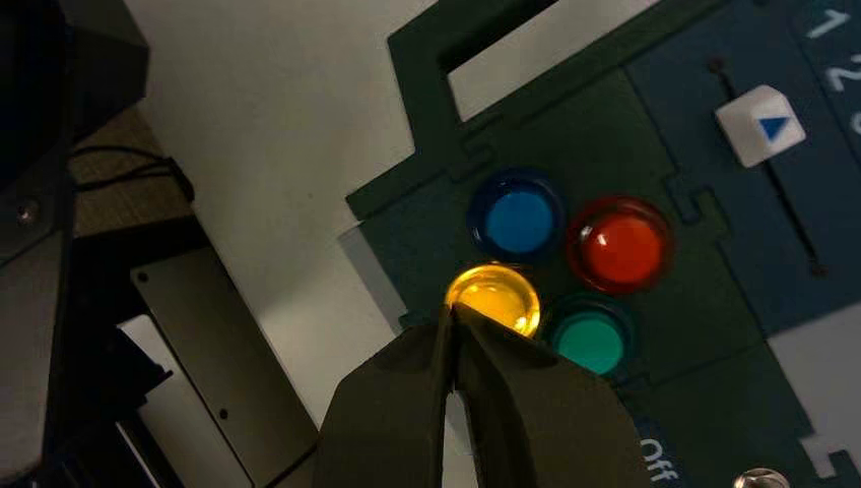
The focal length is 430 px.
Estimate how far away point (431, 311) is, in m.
0.155
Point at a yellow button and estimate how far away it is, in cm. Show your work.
Location: (494, 299)
Edge pixels: (454, 279), (540, 311)
Size in pixels = sqrt((540 - 454)^2 + (311 - 279)^2) = 92 px
Actual size: about 3.1 cm
Distance = focal length * actual size / size in pixels = 430 * 3.1 / 92 = 14.5 cm
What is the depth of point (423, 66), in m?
0.139
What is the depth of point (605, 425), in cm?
6.2
